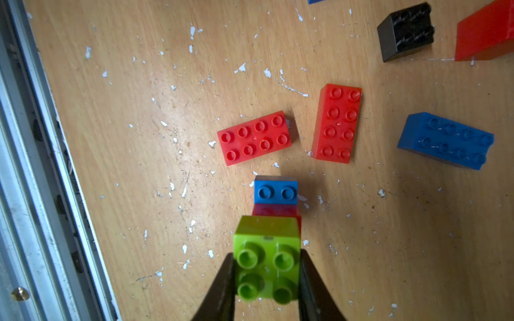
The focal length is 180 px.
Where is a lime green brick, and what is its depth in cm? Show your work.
Position in the image: (266, 236)
Endpoints: (235, 258), (299, 261)
Span in the image = sqrt((299 - 235)**2 + (261 - 258)**2) = 64 px
Real span ~ 2.8 cm
Distance = focal length * real span / span in the image = 180 * 2.8 / 64 = 7.9 cm
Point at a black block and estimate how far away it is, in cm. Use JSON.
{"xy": [405, 30], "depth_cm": 15.1}
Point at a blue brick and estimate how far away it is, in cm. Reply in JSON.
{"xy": [434, 136], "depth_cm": 15.6}
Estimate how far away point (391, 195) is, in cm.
18.2
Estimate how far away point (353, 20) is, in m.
0.169
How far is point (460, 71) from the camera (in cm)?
16.8
